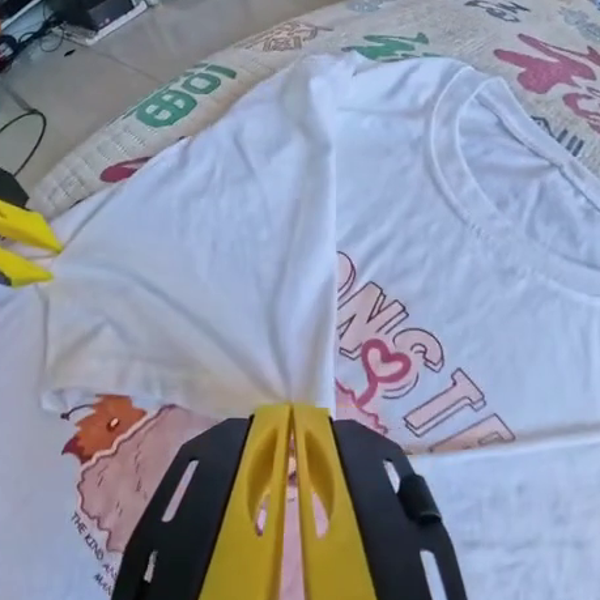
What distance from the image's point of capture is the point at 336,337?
0.614ft

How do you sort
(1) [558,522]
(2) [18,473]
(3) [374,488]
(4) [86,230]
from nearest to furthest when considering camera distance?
(3) [374,488] < (1) [558,522] < (2) [18,473] < (4) [86,230]

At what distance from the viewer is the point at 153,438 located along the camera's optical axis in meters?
0.180

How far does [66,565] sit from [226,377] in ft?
0.520

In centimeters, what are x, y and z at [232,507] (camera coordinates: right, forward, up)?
(-1.5, 7.0, -4.5)

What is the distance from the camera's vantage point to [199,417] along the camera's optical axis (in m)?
0.182

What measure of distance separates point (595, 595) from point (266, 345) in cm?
24.0

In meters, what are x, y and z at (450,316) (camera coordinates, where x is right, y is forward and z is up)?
(0.078, 0.185, -0.006)

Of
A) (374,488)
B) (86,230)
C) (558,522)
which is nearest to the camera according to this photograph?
(374,488)

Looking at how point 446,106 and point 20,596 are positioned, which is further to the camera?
point 446,106

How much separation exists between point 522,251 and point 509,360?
6.8 centimetres

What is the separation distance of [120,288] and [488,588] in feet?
0.891

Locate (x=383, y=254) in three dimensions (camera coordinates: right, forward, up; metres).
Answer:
(0.045, 0.203, 0.026)

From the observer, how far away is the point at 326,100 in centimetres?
25.9

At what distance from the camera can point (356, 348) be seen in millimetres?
184

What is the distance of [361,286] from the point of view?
0.646 feet

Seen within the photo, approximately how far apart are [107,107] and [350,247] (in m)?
1.183

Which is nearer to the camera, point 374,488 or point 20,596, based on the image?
point 374,488

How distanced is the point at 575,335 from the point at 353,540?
18.9 centimetres

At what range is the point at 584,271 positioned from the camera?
7.50 inches

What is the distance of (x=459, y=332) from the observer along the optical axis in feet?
0.596

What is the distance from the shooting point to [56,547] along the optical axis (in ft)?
0.520

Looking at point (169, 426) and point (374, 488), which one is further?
point (169, 426)
